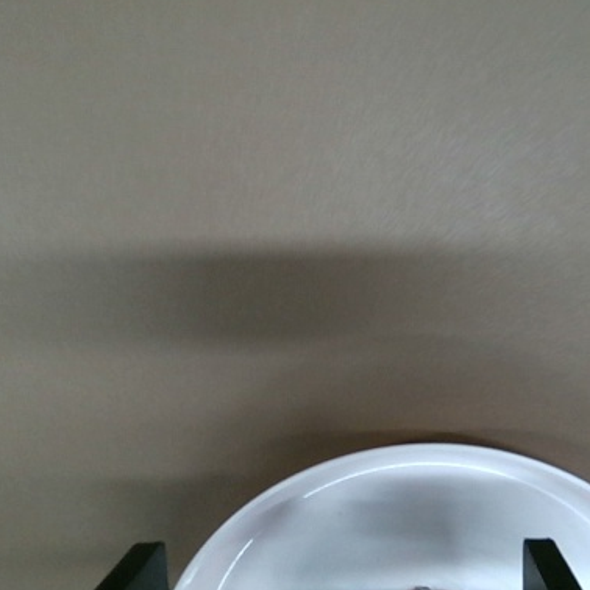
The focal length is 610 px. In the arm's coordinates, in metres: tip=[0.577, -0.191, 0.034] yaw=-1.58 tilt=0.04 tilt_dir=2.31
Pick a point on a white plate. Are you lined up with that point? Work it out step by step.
White plate: pixel (392, 520)
Going straight down, the gripper lands at: (353, 501)
Offset right in the image ≈ 0.013 m
Offset up in the image ≈ -0.007 m
Image right, in the arm's axes = (cos(yaw), sin(yaw)) = (cos(-1.58), sin(-1.58)) = (-0.009, -1.000)
Image up, in the arm's axes = (-sin(yaw), cos(yaw)) = (1.000, -0.009)
Move = offset right · image right + offset up · image up = 0.013 · (-0.009, -1.000) + (-0.007) · (1.000, -0.009) = (-0.007, -0.013) m
Goal = tip + move = (0.577, -0.191) + (-0.007, -0.013) = (0.570, -0.204) m
Length of the move = √((-0.007)² + (-0.013)²) = 0.015 m
Lined up (within 0.02 m)? 0.015 < 0.02, so yes
